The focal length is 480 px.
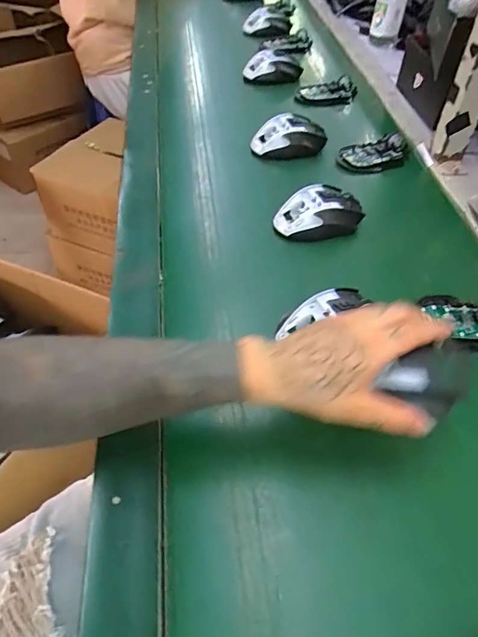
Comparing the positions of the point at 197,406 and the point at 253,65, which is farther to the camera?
the point at 253,65

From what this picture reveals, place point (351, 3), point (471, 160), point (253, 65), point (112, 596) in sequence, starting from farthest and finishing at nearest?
1. point (351, 3)
2. point (253, 65)
3. point (471, 160)
4. point (112, 596)

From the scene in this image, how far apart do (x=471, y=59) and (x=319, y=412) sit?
552 mm

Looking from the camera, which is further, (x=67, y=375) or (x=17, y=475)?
(x=17, y=475)

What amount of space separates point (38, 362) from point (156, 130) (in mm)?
560

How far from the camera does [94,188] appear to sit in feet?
4.00

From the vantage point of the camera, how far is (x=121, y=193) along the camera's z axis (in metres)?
0.62

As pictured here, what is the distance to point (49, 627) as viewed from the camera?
37.4 cm

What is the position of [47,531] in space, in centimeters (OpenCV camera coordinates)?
(-16.5, 18.4, 41.2)

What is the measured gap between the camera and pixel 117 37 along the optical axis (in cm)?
146.6

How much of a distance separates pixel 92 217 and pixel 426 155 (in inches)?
33.89

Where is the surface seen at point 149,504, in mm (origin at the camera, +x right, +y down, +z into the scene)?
(-68, 141, 362)

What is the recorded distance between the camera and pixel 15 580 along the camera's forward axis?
0.39 meters

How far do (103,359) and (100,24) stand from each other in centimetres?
146.5

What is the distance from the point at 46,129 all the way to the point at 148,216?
1.50 meters

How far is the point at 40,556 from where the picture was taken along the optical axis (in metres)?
0.40

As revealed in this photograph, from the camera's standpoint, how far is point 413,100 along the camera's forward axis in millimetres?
868

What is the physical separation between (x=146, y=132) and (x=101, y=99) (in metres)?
1.04

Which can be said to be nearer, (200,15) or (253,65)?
(253,65)

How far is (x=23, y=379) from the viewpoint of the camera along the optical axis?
0.32 metres

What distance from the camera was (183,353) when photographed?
35.2cm

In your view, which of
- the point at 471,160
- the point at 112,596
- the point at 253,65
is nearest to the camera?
the point at 112,596

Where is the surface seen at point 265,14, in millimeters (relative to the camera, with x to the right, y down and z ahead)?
(62, -699, 1096)
